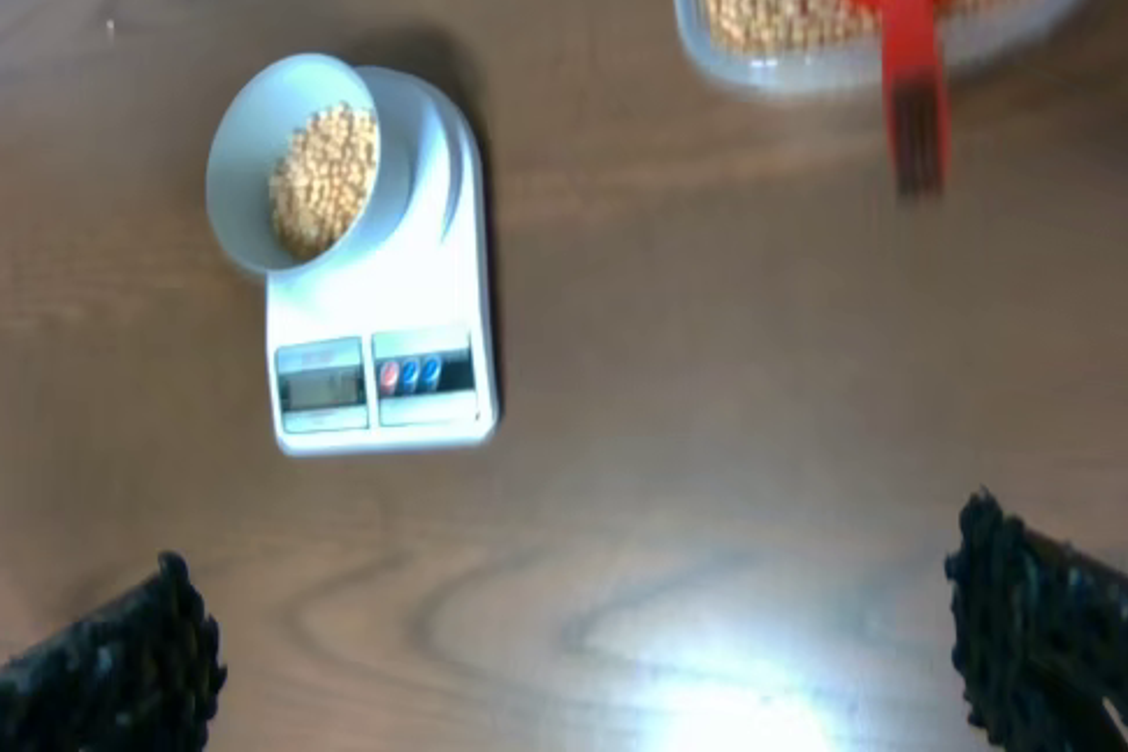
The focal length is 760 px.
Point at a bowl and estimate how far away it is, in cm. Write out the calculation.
Pixel: (312, 82)
Endpoints: (308, 54), (308, 270)
Size in pixels = 270 - 54 = 216 px
Actual size ~ 11.7 cm
Distance = focal length * actual size / size in pixels = 760 * 11.7 / 216 = 41.2 cm
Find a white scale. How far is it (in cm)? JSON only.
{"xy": [379, 323], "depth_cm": 43.9}
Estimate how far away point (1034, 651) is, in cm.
7.3
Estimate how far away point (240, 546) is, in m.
0.495
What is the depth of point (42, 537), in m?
0.575
